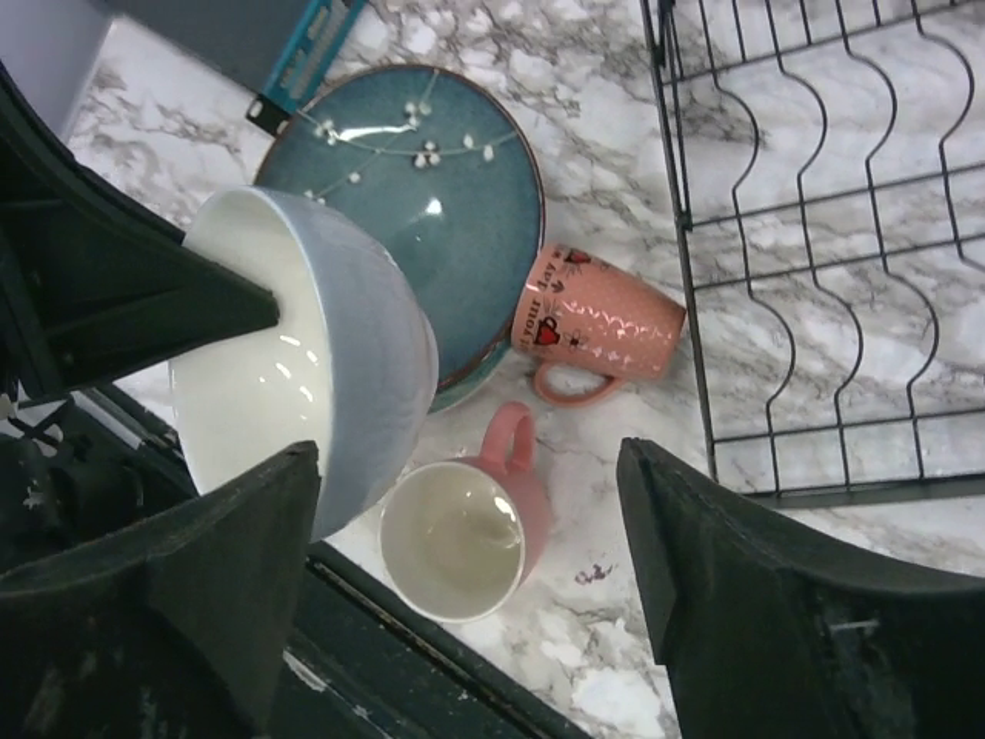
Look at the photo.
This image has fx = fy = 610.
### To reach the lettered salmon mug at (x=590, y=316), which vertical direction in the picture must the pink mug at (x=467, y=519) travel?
up

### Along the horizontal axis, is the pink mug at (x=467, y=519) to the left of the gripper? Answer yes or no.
yes

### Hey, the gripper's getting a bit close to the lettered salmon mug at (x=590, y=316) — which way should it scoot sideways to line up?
right

